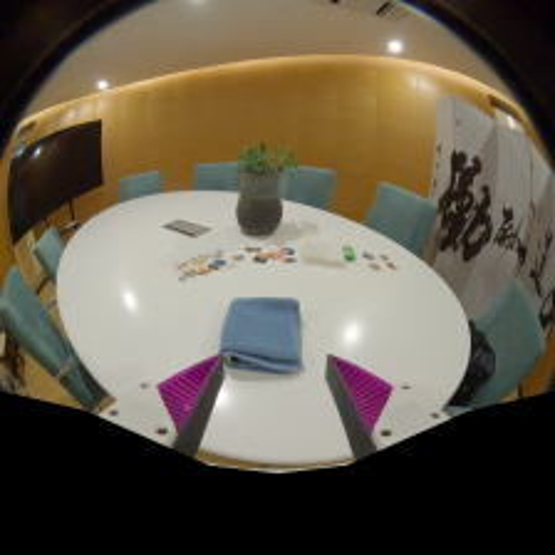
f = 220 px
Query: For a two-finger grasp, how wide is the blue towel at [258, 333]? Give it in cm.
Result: 16.3 cm
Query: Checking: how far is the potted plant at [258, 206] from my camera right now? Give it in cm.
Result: 83.7 cm
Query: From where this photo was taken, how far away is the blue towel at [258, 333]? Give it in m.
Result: 0.453 m
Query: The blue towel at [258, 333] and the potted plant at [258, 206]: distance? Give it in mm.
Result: 556 mm
